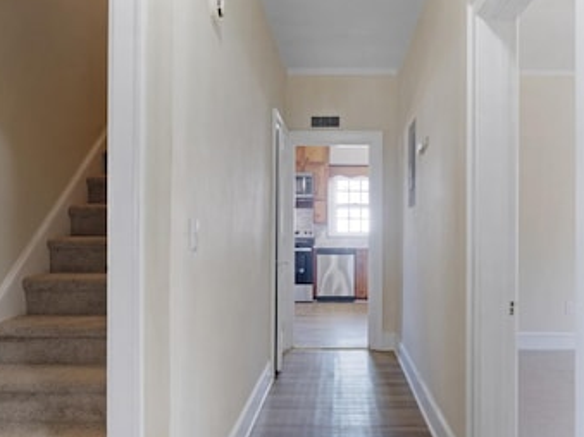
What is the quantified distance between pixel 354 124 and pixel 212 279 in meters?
3.34

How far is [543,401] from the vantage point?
3.59 meters

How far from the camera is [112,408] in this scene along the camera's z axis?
5.53 feet

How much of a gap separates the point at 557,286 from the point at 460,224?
10.6 ft

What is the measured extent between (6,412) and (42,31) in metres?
1.99

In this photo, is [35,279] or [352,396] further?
[352,396]

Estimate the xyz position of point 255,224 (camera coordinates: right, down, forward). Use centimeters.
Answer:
(-23, 4, 353)

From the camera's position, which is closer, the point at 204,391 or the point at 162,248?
the point at 162,248

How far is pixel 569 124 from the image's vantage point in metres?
4.96

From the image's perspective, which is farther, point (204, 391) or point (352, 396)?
point (352, 396)

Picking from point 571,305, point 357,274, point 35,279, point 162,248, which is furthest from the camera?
point 357,274

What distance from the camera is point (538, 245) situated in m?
5.03

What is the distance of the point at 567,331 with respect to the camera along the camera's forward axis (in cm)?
496

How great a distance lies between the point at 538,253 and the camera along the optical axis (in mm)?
5019

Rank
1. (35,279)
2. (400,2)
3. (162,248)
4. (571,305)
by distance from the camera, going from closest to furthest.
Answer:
(162,248), (35,279), (400,2), (571,305)

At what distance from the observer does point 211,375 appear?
7.42ft

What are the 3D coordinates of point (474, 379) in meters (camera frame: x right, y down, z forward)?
(0.75, 0.66, 2.12)

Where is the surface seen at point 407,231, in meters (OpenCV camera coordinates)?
(1.01, 0.11, 4.50)

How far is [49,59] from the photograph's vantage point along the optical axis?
10.3 ft

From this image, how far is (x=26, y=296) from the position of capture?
9.23 ft

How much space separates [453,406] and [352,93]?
137 inches

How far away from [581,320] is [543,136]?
14.4ft

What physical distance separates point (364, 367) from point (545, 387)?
4.79 feet
